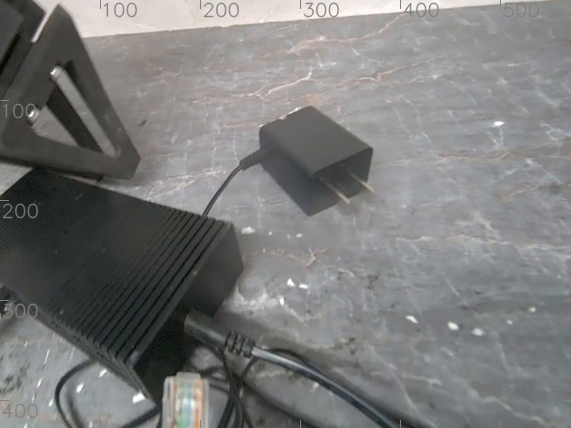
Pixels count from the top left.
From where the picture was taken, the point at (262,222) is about 191 millimeters away.
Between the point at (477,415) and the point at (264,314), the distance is 76 millimeters.
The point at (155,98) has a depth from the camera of 294 millimeters.
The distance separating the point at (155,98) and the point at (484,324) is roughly 264 millimeters.
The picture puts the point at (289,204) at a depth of 201 millimeters.
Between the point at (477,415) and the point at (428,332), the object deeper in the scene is the point at (428,332).
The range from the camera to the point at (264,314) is 154 millimeters.
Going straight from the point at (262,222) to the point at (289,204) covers 19 millimeters.
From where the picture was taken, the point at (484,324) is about 154 millimeters away.
